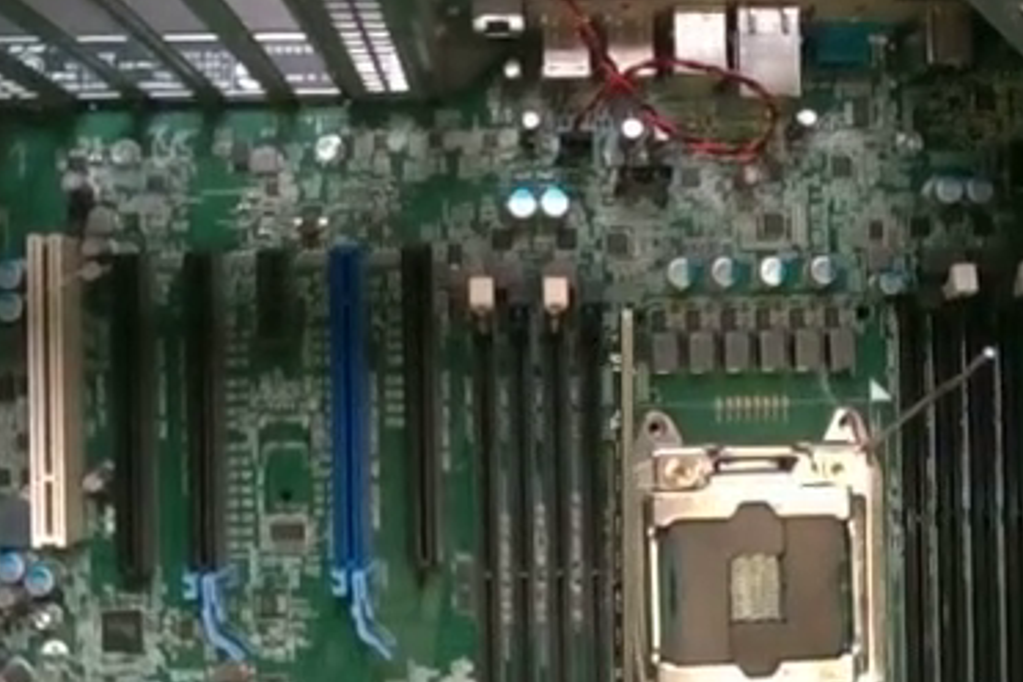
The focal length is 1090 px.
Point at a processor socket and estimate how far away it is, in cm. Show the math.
Pixel: (754, 592)
Opposite edges: (649, 587), (880, 583)
Apparent size = sqrt((880 - 649)^2 + (587 - 583)^2) = 231 px
Real size: about 6.8 cm
Distance = focal length * real size / apparent size = 1090 * 6.8 / 231 = 32.1 cm
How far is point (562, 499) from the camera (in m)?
0.313
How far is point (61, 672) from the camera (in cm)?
30.8
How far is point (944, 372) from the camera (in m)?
0.317
